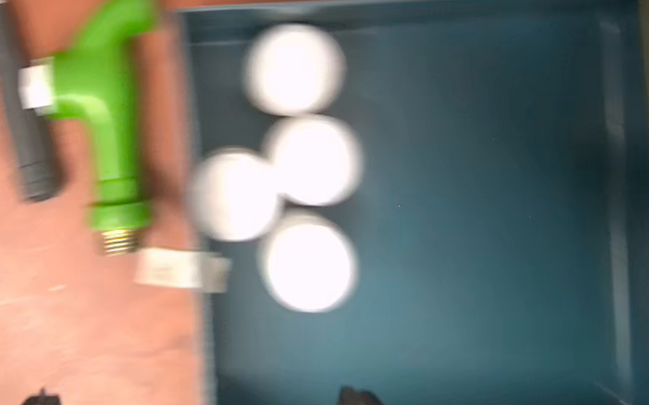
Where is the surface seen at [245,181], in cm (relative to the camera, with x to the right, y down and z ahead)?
(-3.2, -0.8, 20.1)

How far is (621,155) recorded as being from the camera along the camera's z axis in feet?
0.89

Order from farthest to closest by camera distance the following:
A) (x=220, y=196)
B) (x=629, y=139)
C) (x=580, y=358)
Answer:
(x=580, y=358) > (x=629, y=139) > (x=220, y=196)

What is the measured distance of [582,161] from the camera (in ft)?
0.89

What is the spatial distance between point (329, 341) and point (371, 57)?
0.12 metres

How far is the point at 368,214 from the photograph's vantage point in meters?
0.25

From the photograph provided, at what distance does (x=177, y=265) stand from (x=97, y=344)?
0.05 meters

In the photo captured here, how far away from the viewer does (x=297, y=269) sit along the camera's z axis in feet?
0.69

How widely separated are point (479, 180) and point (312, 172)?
0.308ft

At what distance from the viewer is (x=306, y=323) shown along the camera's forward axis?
9.97 inches

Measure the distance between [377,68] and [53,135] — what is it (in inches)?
5.88

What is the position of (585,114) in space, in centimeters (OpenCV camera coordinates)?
(11.5, -4.0, 26.9)

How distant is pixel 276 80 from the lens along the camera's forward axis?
19.7 centimetres

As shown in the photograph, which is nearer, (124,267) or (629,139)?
(124,267)

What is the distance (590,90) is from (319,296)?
158mm

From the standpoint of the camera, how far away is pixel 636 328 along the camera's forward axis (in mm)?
280

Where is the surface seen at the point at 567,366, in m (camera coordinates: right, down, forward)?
(0.108, 0.069, 0.286)

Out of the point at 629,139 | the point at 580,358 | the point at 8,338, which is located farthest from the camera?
the point at 580,358

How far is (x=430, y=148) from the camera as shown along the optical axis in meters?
0.25

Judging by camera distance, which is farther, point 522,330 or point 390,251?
point 522,330

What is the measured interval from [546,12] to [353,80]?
88mm

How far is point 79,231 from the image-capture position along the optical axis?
22.2 centimetres
